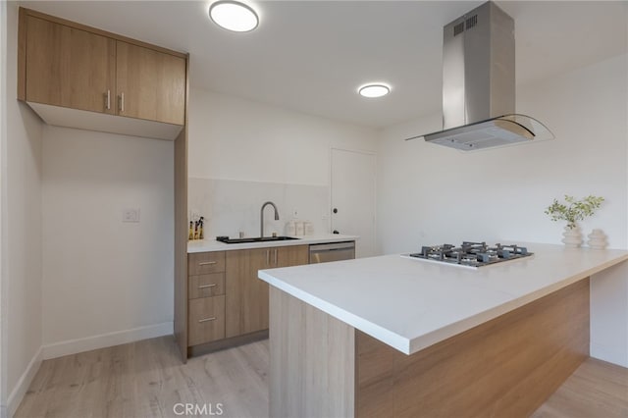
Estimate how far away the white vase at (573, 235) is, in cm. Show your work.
Endpoints: (572, 225), (572, 247)
Actual size ≈ 17.5 cm
Size in pixels = 247 − 225 = 22 px
Focal length ≈ 280 px
Distance = focal length × actual size ÷ size in pixels = 280 × 17.5 ÷ 22 = 222.7 cm
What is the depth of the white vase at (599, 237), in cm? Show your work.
Endpoints: (587, 239), (608, 239)
Actual size ≈ 15.8 cm
Size in pixels = 608 − 587 = 21 px
Distance = focal length × actual size ÷ size in pixels = 280 × 15.8 ÷ 21 = 210.7 cm
